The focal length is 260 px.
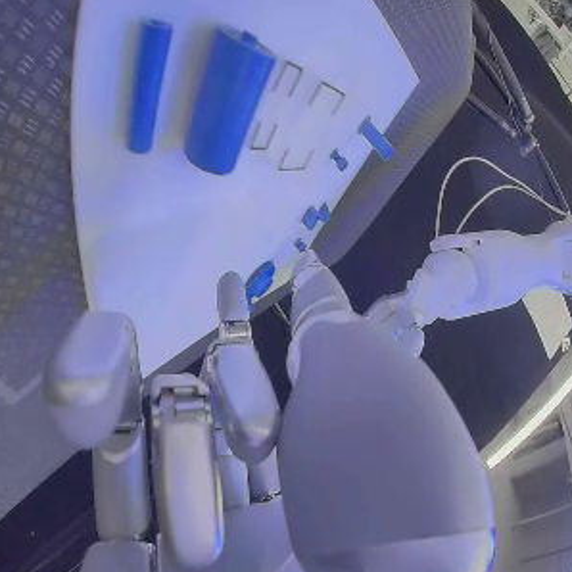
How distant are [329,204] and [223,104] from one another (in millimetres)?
307

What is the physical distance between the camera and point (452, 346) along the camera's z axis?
95.9cm

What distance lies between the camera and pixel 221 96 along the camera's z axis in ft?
0.392

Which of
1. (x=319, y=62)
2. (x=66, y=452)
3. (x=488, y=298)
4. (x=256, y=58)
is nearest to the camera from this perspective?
(x=256, y=58)

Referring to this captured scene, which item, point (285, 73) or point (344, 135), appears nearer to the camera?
point (285, 73)

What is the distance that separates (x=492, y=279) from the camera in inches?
13.27

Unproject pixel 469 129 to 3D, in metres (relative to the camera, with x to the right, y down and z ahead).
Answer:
(0.521, -0.390, 0.609)

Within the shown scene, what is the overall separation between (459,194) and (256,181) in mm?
717

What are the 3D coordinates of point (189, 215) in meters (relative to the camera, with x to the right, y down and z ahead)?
(-0.076, -0.046, 0.198)

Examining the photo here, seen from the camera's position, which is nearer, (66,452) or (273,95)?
(273,95)

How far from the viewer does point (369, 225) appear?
2.814 ft

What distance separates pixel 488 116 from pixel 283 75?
0.755 meters

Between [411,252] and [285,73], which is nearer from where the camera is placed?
[285,73]

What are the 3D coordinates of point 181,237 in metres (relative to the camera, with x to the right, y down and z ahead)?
(-0.087, -0.035, 0.208)

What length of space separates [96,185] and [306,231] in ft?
1.096

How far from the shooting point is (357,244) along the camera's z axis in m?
0.912

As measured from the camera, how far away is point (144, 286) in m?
0.210

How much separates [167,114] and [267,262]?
0.271m

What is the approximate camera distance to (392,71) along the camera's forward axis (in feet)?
0.825

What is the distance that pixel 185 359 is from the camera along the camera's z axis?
40.5cm

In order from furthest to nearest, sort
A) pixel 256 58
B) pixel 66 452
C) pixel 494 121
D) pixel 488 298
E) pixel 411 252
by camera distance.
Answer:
pixel 411 252, pixel 494 121, pixel 488 298, pixel 66 452, pixel 256 58

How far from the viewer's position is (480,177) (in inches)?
24.76

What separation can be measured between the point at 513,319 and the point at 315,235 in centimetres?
100.0
